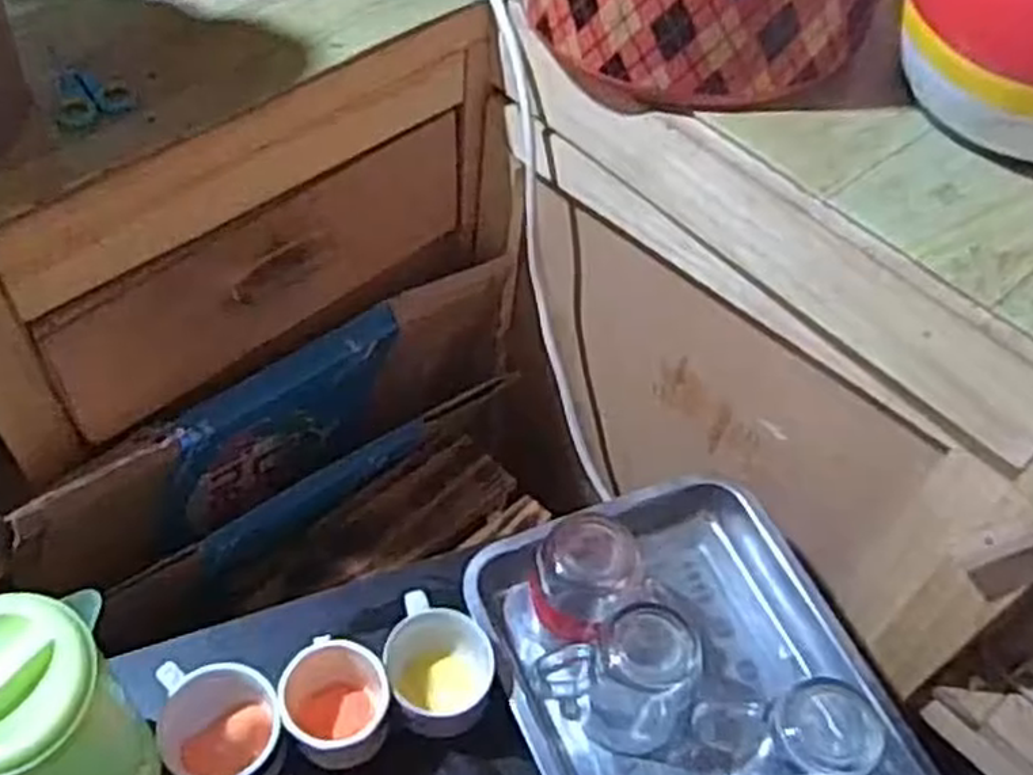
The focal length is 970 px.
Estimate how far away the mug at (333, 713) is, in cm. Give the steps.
Opposite edges: (333, 638), (333, 771)
True span ≈ 9.8 cm
Span in pixels = 771 − 638 = 133 px
Distance from the camera = focal length × true span / span in pixels = 970 × 9.8 / 133 = 71.5 cm
